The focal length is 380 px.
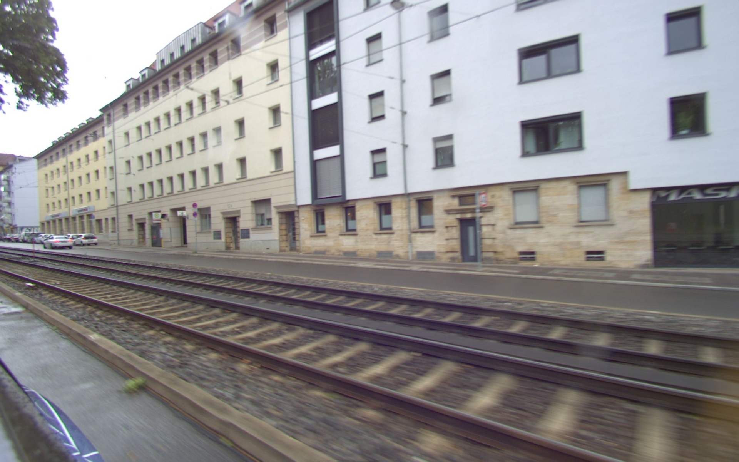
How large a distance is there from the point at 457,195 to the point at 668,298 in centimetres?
1000

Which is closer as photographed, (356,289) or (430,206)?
(356,289)

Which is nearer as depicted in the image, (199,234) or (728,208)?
(728,208)

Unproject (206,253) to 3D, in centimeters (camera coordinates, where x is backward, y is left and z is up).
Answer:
(-3189, 1302, -194)

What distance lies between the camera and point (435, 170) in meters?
18.9

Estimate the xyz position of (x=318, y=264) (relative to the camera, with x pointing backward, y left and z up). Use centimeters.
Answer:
(-2056, 240, -179)

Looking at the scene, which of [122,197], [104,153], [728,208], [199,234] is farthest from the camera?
[104,153]

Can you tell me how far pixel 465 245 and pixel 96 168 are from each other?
59003 millimetres

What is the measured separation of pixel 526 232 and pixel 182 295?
1366 cm

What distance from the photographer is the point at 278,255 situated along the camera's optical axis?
26.5 m

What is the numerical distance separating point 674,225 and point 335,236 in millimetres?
18285

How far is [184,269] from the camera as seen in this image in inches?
725

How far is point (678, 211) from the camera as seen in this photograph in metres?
20.0

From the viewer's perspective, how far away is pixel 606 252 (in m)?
15.6

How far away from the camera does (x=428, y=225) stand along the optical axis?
20.0 m

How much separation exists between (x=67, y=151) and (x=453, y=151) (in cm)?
7098

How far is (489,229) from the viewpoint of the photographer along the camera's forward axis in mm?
17475

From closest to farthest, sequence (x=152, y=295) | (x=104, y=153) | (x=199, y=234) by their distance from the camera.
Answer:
(x=152, y=295) < (x=199, y=234) < (x=104, y=153)

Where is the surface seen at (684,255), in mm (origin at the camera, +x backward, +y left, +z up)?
(-15696, -13107, -1032)

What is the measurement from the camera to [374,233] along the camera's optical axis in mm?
21611

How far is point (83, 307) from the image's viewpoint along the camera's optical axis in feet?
28.5

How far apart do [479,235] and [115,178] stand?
145 feet

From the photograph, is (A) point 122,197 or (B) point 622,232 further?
(A) point 122,197
